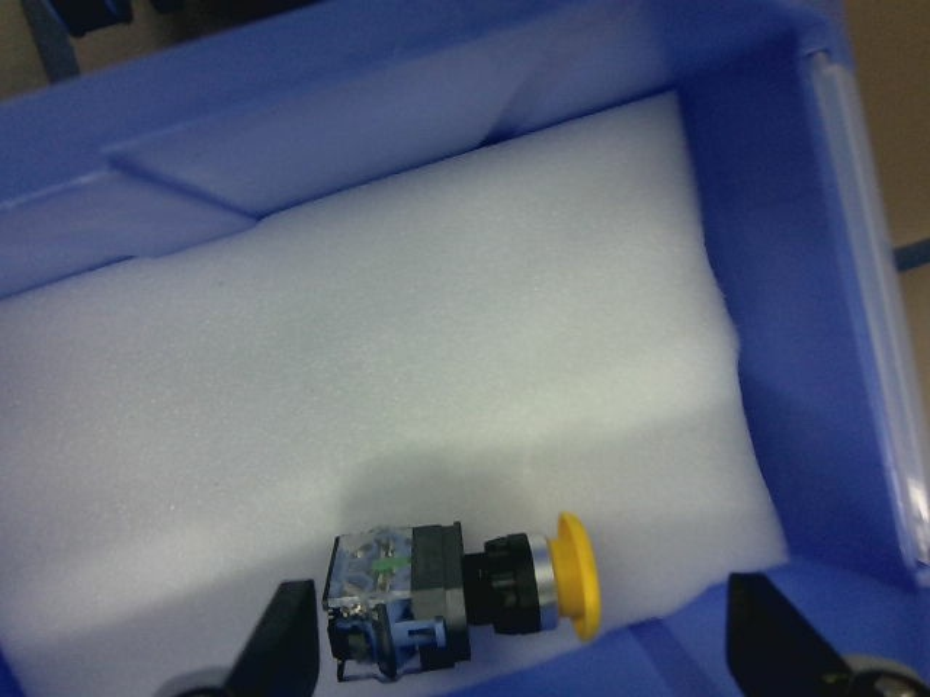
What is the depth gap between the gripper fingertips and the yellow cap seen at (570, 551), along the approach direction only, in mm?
28mm
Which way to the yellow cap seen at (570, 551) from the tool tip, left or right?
right
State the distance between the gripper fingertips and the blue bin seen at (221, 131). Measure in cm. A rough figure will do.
12cm
